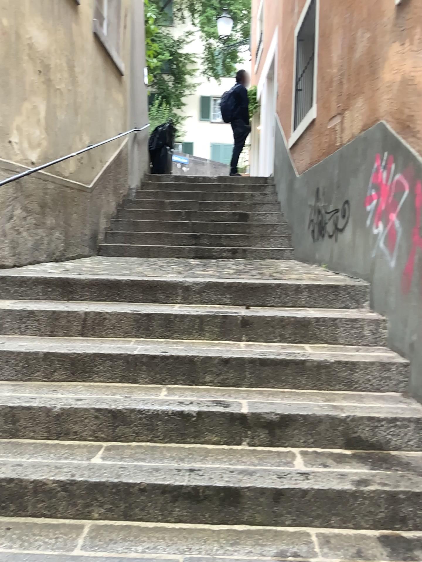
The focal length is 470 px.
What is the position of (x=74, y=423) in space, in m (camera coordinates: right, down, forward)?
(-0.59, 0.65, 2.03)

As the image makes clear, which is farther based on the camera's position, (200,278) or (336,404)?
(200,278)

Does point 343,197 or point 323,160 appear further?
point 323,160

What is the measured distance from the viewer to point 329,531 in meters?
1.69

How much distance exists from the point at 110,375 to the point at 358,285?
5.29ft

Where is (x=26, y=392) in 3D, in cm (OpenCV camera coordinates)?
(-84, 54, 214)

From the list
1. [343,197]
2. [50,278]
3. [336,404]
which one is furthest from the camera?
[343,197]

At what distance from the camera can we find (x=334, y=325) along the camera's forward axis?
2.65 meters

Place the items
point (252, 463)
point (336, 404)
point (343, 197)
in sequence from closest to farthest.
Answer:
point (252, 463)
point (336, 404)
point (343, 197)

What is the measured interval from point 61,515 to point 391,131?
2389 millimetres

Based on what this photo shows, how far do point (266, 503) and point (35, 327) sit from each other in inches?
60.7

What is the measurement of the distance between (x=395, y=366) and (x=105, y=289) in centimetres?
174

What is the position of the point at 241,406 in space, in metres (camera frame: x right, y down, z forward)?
(0.14, 0.58, 2.05)

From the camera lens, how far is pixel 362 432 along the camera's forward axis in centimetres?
202

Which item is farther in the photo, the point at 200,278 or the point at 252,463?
the point at 200,278

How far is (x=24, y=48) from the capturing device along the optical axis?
11.7 feet

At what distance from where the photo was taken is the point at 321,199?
400cm

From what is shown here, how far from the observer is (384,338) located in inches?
99.3

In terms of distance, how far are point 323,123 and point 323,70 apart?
0.50 metres

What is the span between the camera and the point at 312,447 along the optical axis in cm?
198

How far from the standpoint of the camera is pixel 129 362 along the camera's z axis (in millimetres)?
2350

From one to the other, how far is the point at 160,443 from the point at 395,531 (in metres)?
0.96

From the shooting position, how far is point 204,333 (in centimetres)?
257
